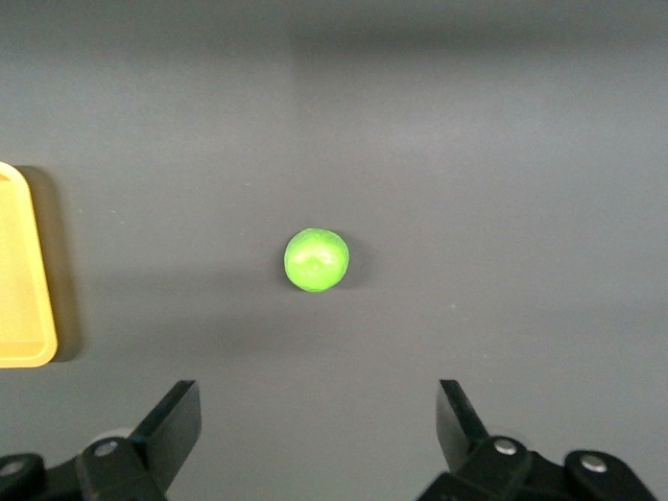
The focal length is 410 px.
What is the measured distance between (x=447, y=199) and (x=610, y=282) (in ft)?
0.808

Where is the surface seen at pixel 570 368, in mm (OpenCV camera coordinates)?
(322, 161, 552)

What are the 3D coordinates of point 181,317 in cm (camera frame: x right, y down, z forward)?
(-21.0, 8.9, 54.3)

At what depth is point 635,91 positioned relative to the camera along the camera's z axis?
1.586ft

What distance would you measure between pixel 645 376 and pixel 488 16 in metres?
0.520

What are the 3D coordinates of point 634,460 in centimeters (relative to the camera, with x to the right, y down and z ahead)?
(42.9, 30.1, 57.7)

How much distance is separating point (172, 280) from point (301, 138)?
0.250 m

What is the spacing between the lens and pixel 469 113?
1.607ft

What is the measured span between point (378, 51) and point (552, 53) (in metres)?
0.208

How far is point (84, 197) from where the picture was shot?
1.684 ft

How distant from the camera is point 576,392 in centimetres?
55.9

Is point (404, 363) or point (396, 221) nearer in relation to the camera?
point (396, 221)

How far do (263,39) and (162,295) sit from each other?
349 mm

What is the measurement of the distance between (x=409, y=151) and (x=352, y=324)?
0.235 m

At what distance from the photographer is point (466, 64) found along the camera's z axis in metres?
0.479

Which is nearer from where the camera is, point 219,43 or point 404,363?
point 219,43

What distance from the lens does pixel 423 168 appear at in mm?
503

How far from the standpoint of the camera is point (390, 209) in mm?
513

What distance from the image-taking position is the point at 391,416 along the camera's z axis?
1.863ft

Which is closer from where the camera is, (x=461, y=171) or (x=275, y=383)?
(x=461, y=171)

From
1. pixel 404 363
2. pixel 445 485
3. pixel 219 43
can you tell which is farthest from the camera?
pixel 404 363

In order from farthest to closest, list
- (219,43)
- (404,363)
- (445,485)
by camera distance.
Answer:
1. (404,363)
2. (219,43)
3. (445,485)

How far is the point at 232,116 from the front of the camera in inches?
19.41
